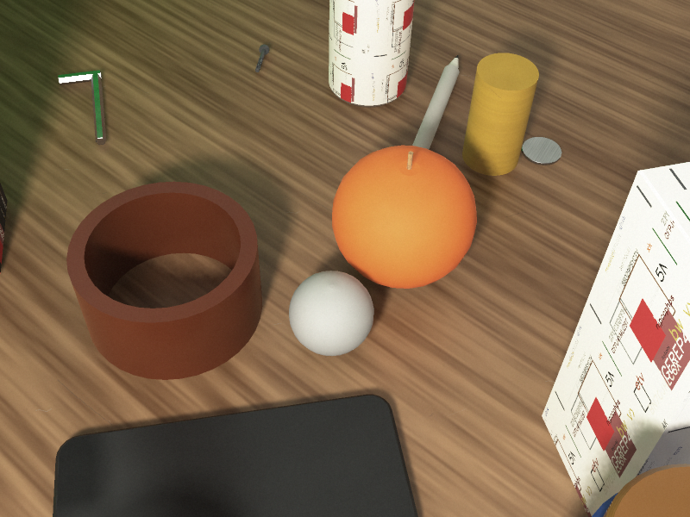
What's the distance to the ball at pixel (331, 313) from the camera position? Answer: Around 40.0 cm.
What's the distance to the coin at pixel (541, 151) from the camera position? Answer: Around 53.4 cm.
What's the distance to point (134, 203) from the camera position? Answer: Around 43.6 cm.
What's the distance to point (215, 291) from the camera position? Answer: Around 39.5 cm.
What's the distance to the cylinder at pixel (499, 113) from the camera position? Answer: Around 48.4 cm.
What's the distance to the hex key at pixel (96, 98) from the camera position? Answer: Around 55.2 cm.
